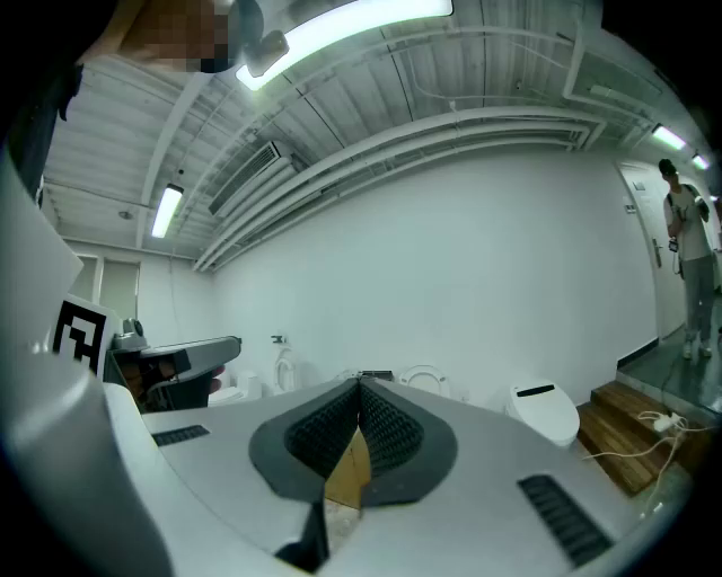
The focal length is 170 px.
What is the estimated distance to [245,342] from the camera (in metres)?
2.358

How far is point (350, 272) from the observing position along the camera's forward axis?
1.741m

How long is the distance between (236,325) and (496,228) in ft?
12.392

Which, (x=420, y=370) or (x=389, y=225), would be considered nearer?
(x=420, y=370)

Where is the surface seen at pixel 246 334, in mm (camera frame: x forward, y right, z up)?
(2365, -1832, -716)

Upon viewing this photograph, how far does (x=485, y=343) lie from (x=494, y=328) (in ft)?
0.460

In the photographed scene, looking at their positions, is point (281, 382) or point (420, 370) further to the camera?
point (281, 382)

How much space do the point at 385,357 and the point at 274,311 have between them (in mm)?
1557

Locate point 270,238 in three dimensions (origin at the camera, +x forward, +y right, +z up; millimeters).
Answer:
(2372, -1402, 781)

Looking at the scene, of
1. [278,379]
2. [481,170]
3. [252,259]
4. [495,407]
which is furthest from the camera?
[252,259]

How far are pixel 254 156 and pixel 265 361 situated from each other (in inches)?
98.10

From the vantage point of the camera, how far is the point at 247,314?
2394mm

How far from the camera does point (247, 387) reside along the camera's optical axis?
1738mm

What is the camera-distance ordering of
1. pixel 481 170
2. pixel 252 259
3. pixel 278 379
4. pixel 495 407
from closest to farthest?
pixel 495 407 → pixel 481 170 → pixel 278 379 → pixel 252 259

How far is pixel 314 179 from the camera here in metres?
1.617

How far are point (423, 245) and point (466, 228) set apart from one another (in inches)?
16.71

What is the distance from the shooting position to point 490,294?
1.211 meters

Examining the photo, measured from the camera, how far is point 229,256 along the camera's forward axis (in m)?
2.755

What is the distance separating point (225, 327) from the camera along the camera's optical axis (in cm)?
268.5

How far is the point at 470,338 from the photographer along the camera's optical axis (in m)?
1.230

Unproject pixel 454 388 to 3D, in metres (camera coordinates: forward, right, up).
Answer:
(1.221, 0.780, -0.840)

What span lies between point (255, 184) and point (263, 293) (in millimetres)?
1457

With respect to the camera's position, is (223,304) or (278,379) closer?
(278,379)
